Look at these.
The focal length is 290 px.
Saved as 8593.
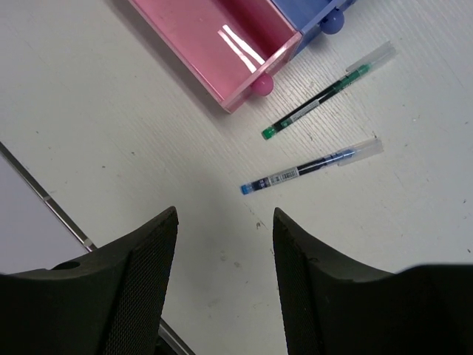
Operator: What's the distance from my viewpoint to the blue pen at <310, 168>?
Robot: 0.280 m
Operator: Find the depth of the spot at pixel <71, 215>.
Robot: 0.309 m
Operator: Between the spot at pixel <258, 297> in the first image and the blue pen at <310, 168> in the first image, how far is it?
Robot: 0.148 m
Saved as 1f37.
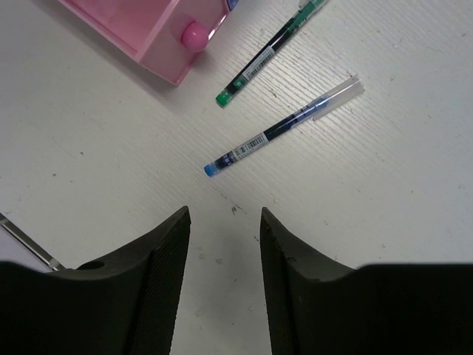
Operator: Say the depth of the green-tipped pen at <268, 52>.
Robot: 0.223 m
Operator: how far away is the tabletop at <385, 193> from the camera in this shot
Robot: 0.234 m
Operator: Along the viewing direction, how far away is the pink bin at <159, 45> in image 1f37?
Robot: 0.178 m
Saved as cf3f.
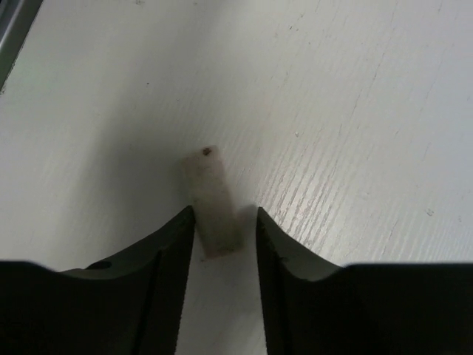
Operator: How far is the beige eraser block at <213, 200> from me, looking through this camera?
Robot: 0.149 m
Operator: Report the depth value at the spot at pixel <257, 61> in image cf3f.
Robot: 0.153 m
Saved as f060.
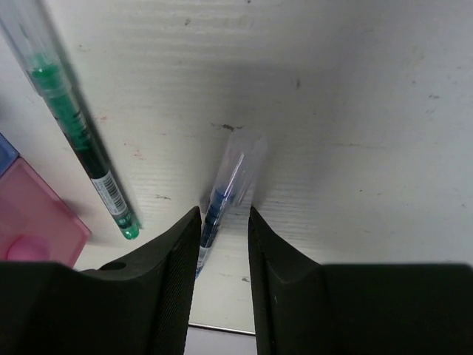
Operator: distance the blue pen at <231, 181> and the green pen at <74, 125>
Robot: 0.067 m
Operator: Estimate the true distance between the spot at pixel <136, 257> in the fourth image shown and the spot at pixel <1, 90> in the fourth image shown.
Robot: 0.090 m
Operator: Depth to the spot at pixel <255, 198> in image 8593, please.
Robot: 0.294 m
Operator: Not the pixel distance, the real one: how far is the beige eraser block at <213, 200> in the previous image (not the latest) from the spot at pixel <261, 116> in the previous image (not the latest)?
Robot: 0.050 m
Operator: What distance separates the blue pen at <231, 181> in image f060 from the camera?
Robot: 0.130 m
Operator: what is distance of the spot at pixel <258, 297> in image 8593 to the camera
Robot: 0.310 m
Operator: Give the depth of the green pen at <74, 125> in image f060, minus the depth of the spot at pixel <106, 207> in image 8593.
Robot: -0.195 m
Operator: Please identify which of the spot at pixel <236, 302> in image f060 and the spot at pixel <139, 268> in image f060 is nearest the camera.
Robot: the spot at pixel <139, 268> in image f060
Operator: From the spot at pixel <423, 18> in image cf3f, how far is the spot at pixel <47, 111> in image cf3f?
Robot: 0.207 m
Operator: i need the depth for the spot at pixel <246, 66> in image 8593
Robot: 0.271 m
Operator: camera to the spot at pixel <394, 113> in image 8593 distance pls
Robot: 0.273 m
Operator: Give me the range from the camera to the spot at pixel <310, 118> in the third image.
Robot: 0.153 m
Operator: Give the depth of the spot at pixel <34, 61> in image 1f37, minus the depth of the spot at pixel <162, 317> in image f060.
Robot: 0.181 m
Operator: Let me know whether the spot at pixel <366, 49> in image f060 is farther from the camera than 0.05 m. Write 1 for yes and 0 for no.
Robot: 1
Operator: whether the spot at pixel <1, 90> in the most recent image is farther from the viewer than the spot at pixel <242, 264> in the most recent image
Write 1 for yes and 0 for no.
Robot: 0
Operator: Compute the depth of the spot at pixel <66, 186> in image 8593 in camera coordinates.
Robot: 0.305 m
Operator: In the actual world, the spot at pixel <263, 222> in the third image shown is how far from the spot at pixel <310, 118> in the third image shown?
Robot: 0.066 m
